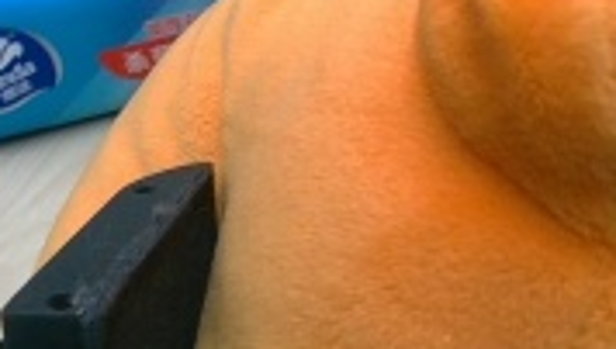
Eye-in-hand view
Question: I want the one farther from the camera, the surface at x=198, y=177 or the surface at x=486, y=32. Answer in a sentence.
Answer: My answer is the surface at x=198, y=177.

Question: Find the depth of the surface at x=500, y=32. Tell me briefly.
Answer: Maybe 6.3 cm.

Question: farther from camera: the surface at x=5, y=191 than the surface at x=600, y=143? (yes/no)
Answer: Yes

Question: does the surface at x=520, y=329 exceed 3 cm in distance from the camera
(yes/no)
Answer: Yes

